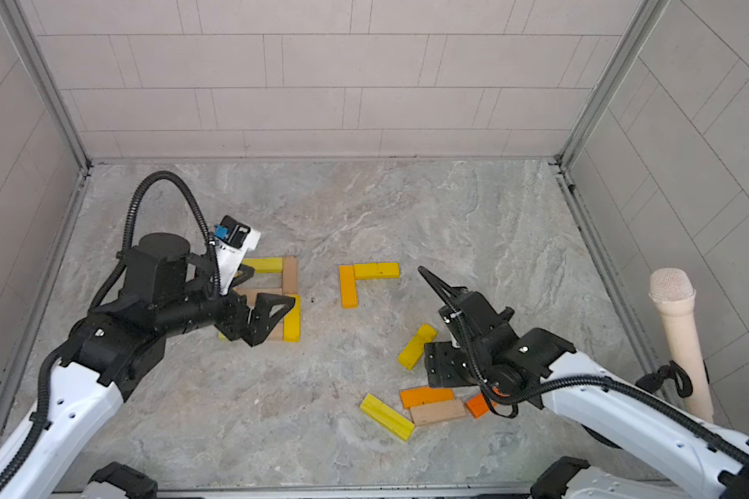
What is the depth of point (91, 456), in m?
0.812
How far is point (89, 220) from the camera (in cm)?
111.0
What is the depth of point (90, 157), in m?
1.245
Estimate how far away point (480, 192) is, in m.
1.171
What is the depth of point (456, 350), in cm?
76.6
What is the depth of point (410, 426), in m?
0.826
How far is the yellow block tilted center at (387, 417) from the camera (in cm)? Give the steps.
True size ~ 9.3 cm
Opposite edges: (362, 401), (412, 433)
Size in the image = sqrt((412 - 362)**2 + (433 - 401)**2) = 59 px
Focal length ~ 510 px
Depth = focal length * true size / size in the image = 510 * 9.3 / 59 = 80.4 cm
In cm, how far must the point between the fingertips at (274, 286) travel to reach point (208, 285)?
11.7
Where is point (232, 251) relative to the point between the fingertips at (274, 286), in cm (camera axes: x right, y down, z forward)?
-4.6, -5.9, -9.6
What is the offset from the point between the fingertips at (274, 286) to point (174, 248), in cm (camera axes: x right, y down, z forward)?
-10.1, -6.9, -16.0
